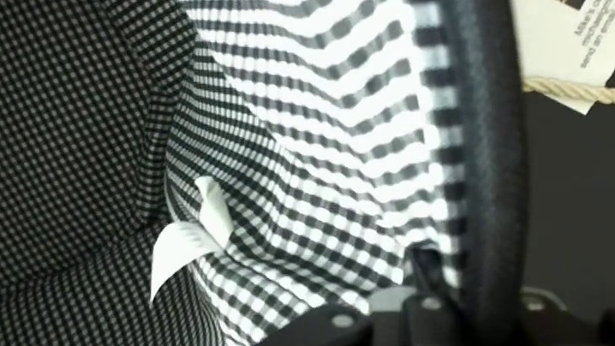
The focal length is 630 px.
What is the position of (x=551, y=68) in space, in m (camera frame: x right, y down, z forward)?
(0.181, -0.078, 0.470)

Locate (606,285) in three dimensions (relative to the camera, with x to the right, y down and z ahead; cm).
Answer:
(24.1, 9.1, 49.5)

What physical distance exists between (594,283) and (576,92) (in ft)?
0.507

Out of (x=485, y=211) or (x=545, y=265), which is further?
(x=545, y=265)

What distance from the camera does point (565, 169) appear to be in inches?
19.03

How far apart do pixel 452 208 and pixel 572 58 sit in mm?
384

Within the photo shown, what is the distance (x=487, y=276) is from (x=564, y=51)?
39.5 cm

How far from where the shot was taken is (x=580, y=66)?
46.6 cm

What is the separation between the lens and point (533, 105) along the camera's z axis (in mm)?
479

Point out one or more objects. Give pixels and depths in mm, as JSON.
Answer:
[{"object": "printed sheet", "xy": [566, 46], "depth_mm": 465}]

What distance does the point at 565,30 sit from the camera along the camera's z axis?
463 mm

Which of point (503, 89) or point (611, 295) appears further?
point (611, 295)

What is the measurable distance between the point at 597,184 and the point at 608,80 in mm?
79

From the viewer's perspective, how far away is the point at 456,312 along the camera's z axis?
0.125 meters

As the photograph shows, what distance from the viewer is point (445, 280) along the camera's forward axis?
0.138 meters

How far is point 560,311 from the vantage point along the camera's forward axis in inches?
4.98

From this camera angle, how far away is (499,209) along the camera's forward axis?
0.384 feet
